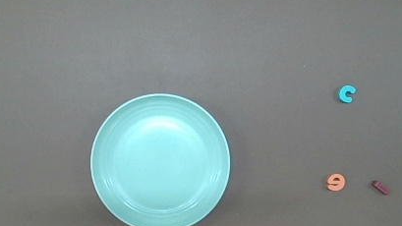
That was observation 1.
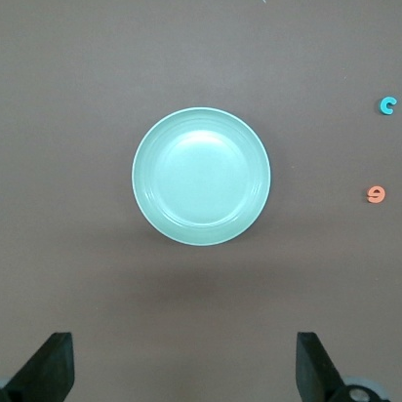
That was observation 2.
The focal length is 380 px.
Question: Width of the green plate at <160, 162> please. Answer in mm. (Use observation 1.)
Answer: about 198 millimetres

